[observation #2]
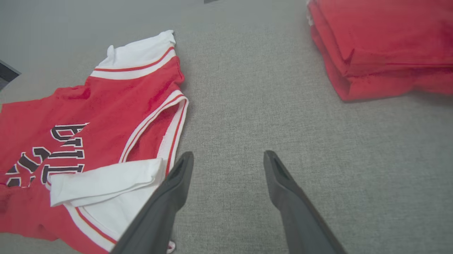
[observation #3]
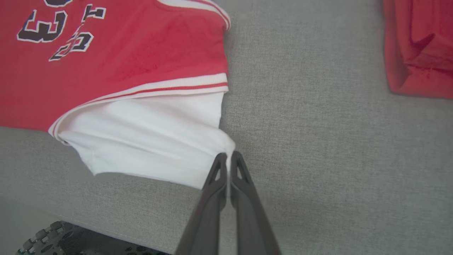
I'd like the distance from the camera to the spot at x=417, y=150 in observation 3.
13.0 cm
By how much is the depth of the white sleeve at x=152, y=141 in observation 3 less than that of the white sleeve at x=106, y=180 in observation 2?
3.3 cm
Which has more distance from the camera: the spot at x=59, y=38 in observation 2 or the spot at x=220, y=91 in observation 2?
the spot at x=59, y=38 in observation 2
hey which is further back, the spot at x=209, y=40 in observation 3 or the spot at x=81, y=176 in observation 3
the spot at x=81, y=176 in observation 3
